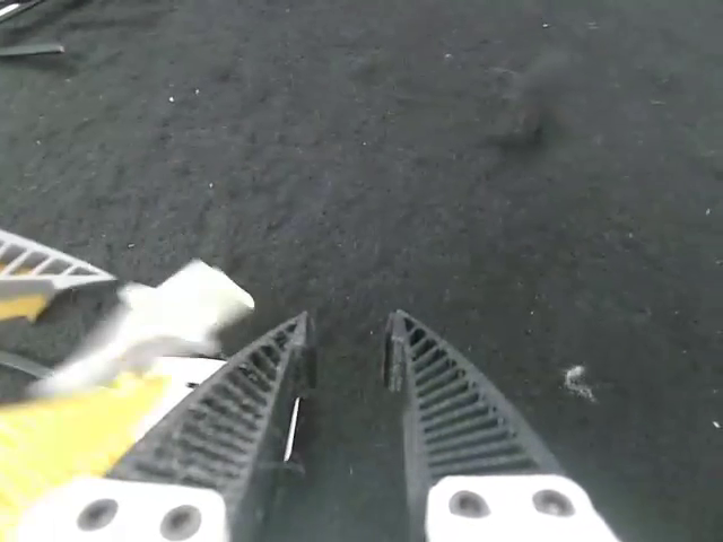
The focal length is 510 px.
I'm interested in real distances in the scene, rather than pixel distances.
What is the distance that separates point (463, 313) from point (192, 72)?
0.489 ft

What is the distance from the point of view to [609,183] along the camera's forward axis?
0.203 meters

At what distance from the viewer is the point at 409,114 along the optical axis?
0.694 feet

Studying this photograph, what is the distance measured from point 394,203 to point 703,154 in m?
0.127

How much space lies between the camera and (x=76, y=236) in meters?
0.194

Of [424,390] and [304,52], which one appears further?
[304,52]

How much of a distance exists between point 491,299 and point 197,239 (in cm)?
11.2

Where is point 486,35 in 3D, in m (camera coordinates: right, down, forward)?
(0.057, -0.099, 0.224)

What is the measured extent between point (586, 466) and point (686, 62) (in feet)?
0.573

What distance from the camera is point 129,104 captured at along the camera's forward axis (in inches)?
8.34

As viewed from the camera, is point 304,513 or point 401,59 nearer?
point 304,513

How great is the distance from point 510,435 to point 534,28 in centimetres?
19.8

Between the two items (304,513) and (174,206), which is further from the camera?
(174,206)

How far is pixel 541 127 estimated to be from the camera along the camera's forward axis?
8.28 inches

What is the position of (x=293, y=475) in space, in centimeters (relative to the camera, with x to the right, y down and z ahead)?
(-2.0, 7.0, 17.0)

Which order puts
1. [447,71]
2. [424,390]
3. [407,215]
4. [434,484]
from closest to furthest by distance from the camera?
1. [434,484]
2. [424,390]
3. [407,215]
4. [447,71]

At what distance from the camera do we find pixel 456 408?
95 millimetres

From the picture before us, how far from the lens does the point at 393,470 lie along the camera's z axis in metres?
0.171

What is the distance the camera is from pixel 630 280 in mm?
191

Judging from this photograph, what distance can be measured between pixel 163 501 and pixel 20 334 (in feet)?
0.479

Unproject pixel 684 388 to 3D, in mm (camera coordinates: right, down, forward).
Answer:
(114, 43, 179)

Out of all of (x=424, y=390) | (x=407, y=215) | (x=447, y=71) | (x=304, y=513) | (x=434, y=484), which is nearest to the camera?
(x=434, y=484)

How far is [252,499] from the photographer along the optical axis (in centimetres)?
8.0
